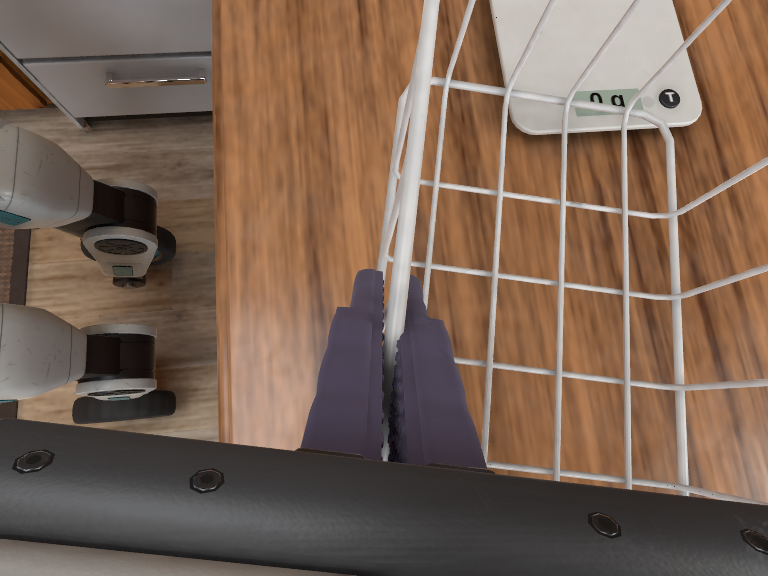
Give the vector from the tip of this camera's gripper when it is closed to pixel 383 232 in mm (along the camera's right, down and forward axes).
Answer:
(-1, -41, 107)

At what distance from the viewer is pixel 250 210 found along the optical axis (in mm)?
383

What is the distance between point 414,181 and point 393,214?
0.264 feet

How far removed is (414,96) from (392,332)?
8.5cm

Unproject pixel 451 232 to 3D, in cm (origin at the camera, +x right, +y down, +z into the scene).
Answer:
(5.5, -4.5, 38.9)

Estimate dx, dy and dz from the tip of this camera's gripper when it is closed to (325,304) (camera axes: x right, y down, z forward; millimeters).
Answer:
(-46, 9, 160)

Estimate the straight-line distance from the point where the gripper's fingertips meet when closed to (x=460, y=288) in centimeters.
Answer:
18.0

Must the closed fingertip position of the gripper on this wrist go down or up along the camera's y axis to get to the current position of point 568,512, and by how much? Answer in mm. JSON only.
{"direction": "down", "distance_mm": 30}

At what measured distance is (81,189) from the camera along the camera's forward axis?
0.753 m

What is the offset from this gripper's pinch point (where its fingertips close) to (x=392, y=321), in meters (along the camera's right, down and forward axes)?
(0.002, 0.006, -0.061)

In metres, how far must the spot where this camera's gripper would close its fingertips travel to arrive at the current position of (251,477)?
0.142

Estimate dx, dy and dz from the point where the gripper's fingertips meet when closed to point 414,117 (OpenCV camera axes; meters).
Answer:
(0.010, -0.063, -0.042)

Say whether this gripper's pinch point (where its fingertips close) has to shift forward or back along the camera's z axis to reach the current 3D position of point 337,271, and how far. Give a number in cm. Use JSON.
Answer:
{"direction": "forward", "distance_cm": 16.7}

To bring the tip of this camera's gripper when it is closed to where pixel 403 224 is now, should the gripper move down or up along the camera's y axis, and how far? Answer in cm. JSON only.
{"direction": "up", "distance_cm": 2.5}

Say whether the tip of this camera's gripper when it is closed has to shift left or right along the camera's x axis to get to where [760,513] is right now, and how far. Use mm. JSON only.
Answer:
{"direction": "right", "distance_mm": 61}

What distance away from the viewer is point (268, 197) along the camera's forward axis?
386 mm

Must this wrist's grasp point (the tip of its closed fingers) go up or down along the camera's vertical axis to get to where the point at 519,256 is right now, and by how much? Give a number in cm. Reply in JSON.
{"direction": "up", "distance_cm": 3.0}

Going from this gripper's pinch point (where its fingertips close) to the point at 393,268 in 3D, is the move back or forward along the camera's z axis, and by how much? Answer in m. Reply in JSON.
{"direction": "back", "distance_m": 0.054}

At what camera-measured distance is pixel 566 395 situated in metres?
0.363
